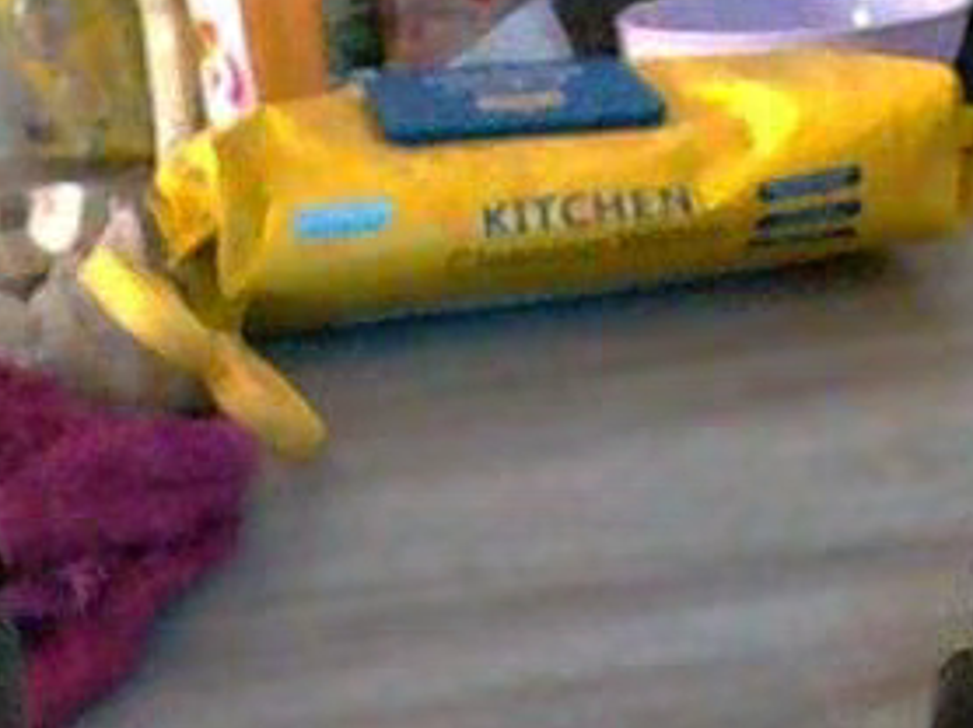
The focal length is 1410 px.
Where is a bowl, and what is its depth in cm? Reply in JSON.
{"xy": [894, 29], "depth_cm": 50.3}
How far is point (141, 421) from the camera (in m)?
0.303
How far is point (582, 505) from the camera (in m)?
0.325
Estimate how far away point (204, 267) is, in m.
0.412
